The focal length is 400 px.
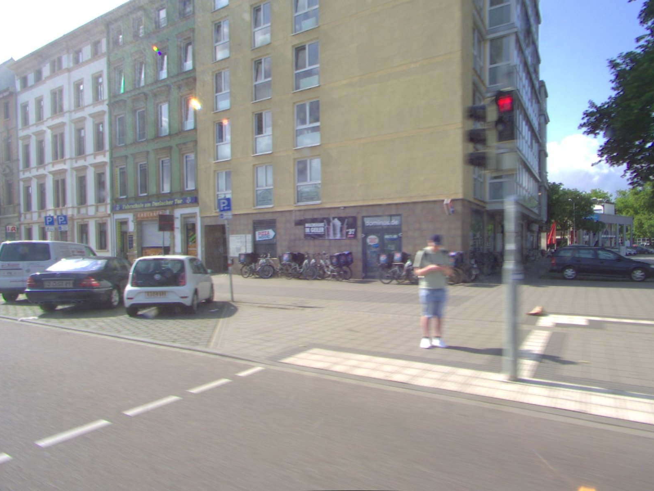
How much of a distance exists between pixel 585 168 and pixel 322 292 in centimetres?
2331

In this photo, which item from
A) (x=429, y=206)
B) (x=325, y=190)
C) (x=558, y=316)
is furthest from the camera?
(x=325, y=190)

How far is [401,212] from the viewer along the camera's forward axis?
17234 mm

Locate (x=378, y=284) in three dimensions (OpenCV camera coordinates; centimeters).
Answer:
(218, 156, 1662)

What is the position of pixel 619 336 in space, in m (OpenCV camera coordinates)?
(5.39, 1.61, 7.05)

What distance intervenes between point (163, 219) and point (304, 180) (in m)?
10.5

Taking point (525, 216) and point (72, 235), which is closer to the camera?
point (525, 216)

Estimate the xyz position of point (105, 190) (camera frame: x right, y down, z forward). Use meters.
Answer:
(-15.88, -3.81, 30.05)

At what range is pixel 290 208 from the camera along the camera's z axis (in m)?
20.5

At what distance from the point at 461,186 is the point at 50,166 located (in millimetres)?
33255

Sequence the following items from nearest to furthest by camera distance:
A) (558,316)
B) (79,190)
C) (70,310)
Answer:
(558,316)
(70,310)
(79,190)

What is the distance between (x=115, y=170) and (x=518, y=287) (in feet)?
91.0

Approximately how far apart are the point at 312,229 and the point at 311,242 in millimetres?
610

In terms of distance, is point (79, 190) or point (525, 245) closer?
point (79, 190)

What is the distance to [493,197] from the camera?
19.4 metres

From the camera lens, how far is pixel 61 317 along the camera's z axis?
10.2m

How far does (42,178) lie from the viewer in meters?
35.2

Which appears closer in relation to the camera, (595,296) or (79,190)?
(595,296)

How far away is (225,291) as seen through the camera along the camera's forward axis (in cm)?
1590

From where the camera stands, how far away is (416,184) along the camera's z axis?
1679 centimetres

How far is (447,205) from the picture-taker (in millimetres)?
16145

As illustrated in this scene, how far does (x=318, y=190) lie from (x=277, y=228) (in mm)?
3178

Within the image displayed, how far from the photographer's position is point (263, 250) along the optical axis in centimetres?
2183
